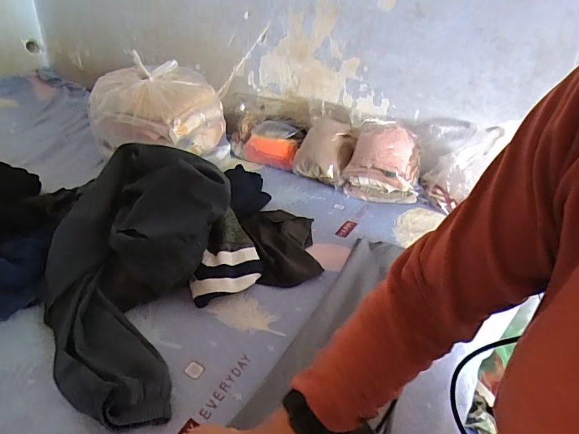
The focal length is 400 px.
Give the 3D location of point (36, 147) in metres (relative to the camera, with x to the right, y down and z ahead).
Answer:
(-0.847, -0.234, 1.341)

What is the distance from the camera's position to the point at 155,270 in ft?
2.297

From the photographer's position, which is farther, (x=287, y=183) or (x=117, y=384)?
(x=287, y=183)

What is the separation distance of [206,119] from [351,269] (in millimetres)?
641

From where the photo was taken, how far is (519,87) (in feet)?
3.141

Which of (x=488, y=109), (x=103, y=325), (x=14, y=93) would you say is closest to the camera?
(x=103, y=325)

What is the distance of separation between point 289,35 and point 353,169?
0.447m

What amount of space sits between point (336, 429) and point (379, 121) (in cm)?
91.8

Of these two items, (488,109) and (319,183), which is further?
(319,183)

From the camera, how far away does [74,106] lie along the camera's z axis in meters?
1.659

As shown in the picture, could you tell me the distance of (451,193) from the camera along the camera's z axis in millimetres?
1010

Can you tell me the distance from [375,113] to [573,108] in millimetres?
955

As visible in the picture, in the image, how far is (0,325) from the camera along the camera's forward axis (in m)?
0.676

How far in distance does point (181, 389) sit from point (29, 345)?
0.267m

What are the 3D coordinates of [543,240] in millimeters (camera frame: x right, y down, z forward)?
(177, 16, 282)

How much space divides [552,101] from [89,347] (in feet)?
2.149

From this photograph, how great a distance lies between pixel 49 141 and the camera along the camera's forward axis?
54.18 inches

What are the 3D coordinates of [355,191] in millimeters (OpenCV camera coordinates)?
(181, -72, 1094)

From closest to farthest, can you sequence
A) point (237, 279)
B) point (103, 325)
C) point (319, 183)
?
point (103, 325) < point (237, 279) < point (319, 183)

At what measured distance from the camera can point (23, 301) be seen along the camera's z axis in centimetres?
70.9

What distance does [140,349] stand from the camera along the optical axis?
2.092ft

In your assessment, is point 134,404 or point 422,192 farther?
point 422,192

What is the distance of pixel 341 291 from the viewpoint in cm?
77.0
